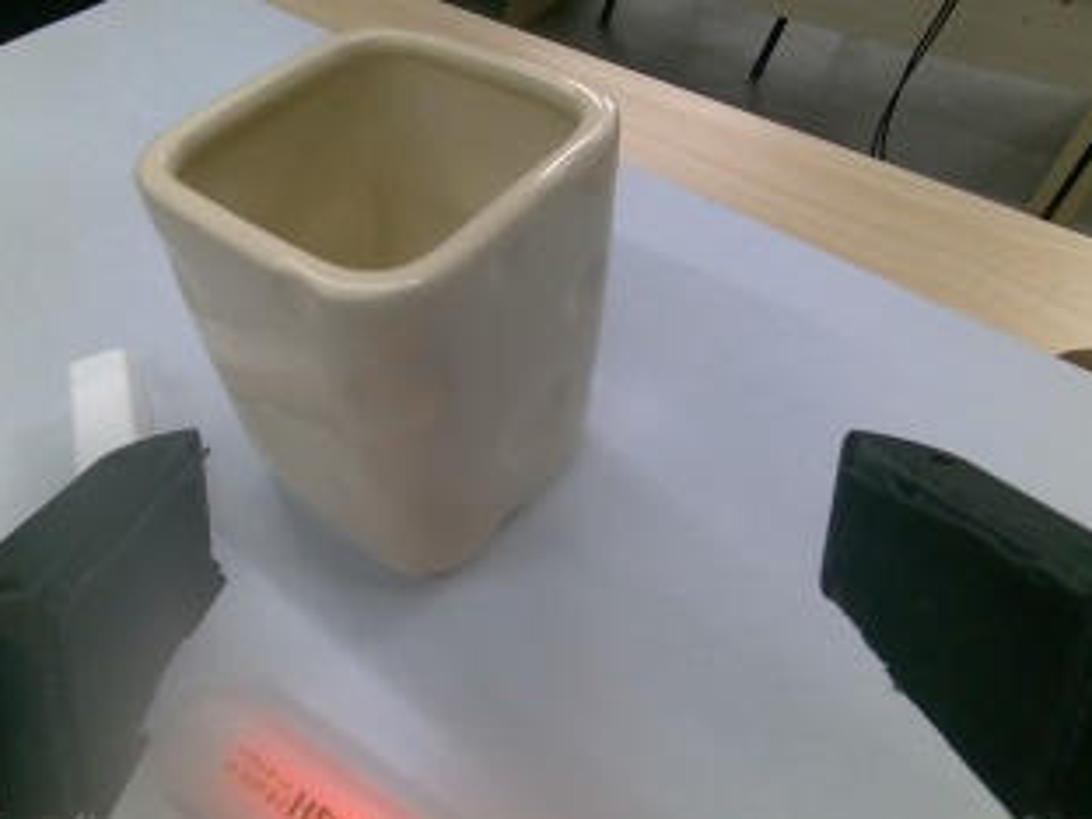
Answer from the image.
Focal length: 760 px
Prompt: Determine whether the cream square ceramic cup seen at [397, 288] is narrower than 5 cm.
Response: no

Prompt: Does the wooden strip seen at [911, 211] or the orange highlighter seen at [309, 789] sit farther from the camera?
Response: the wooden strip

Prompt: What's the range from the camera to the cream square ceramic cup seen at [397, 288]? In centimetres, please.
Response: 12.5 cm

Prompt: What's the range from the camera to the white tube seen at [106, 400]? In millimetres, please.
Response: 232 mm

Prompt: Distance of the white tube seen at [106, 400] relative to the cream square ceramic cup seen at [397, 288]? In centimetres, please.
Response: 14.4 cm

